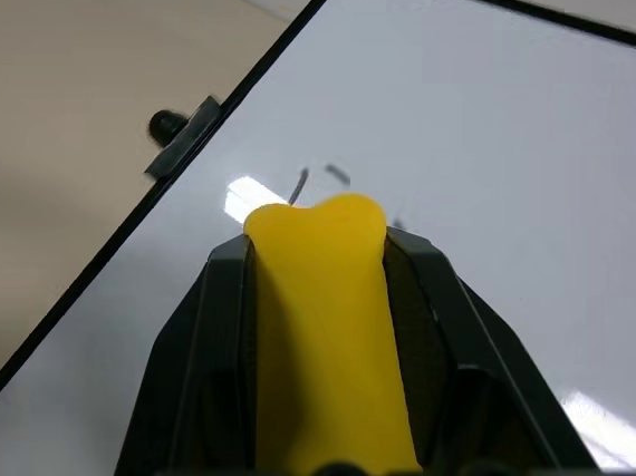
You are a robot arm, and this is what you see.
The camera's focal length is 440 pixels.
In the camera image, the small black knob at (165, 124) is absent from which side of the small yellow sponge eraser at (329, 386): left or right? Right.
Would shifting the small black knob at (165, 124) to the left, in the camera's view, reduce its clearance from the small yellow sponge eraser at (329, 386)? No.
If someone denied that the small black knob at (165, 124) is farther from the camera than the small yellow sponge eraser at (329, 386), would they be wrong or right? Wrong.
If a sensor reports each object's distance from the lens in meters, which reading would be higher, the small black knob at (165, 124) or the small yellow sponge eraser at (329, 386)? The small black knob.
